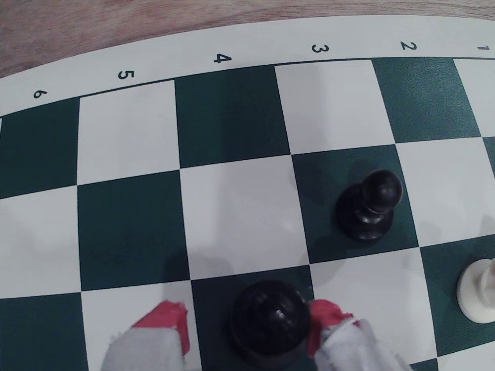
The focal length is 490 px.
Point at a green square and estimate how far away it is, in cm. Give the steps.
Position in the image: (229, 111)
Edge pixels: (177, 122), (281, 109)
Size in the image = √((281 − 177)² + (122 − 109)²) = 105 px
Actual size ≈ 3.6 cm
Depth = focal length × actual size / size in the image = 490 × 3.6 / 105 = 16.8 cm
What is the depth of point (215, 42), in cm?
17.3
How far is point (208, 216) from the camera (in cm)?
15.2
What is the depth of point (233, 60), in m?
0.170
